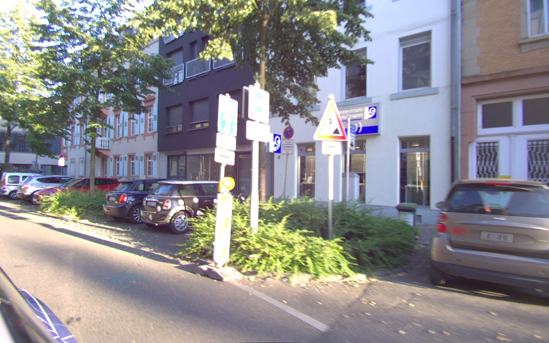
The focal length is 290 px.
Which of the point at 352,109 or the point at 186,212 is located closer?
the point at 186,212

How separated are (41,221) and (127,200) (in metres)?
3.90

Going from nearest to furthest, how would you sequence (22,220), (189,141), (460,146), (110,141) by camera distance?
(460,146) < (22,220) < (189,141) < (110,141)

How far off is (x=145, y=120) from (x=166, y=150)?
3985 millimetres

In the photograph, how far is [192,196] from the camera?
7984mm

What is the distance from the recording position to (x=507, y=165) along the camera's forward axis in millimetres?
8301

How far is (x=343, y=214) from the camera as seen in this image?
609cm

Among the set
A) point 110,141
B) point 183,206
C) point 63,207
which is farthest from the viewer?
point 110,141

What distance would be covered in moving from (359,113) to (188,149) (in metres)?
10.6

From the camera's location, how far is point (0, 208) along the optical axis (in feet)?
46.5

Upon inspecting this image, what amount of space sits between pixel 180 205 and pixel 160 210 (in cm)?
54

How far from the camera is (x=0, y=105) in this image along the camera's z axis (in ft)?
65.9

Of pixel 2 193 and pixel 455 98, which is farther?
pixel 2 193

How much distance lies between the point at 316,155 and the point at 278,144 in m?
1.72

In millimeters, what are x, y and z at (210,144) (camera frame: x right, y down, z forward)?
(-3282, -1419, 15782)

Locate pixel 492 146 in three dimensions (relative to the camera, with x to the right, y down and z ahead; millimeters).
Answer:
(6669, -691, 8561)

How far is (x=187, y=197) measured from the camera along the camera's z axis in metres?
7.94

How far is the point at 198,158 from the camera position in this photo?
56.6 ft

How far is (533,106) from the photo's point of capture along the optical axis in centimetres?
799

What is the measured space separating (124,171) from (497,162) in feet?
75.0

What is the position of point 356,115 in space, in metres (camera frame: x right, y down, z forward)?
(3.23, -2.00, 10.71)

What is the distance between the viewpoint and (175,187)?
25.8 ft

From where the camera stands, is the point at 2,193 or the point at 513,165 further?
the point at 2,193
